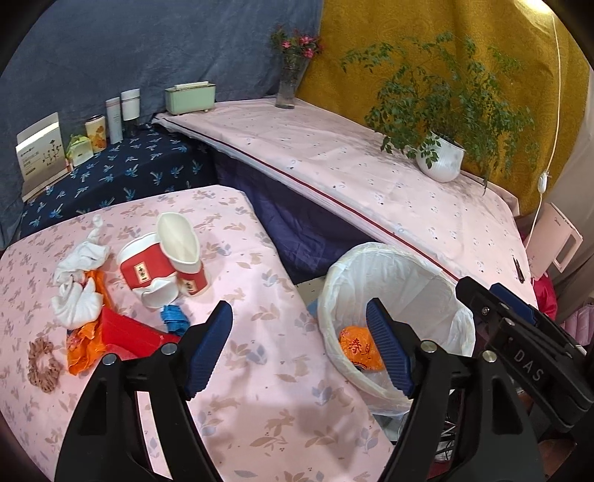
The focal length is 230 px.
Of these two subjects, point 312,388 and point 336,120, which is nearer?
point 312,388

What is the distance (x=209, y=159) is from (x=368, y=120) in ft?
1.88

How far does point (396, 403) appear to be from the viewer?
0.18 meters

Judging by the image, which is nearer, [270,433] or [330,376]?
[270,433]

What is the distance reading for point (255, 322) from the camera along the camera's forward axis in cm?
24.8

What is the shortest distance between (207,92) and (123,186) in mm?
485

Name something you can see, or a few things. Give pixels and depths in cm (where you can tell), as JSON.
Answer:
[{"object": "white lined trash bin", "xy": [371, 252], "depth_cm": 35.3}, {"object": "pink rabbit-print table", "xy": [260, 371], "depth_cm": 20.6}, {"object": "red packet", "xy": [126, 334], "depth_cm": 14.9}, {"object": "blue scrap", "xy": [175, 315], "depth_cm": 20.8}, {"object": "green case", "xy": [189, 98], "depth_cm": 66.9}, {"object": "crumpled white tissue", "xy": [79, 306]}]

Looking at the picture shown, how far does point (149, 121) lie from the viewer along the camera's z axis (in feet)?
2.40

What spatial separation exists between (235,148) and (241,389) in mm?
511

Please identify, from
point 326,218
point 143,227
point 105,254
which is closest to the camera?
point 105,254

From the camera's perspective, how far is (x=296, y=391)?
195 millimetres

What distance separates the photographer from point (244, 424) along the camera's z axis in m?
0.16

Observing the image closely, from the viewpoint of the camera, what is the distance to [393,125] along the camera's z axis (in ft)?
1.72

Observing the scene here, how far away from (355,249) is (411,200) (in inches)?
9.49

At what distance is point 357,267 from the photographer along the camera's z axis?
1.173 feet

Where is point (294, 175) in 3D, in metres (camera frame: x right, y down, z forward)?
(-0.007, -0.133, 0.452)

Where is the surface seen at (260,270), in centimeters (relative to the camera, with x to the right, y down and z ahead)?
(-5.0, 4.0, 29.8)

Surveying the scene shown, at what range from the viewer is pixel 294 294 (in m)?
0.29
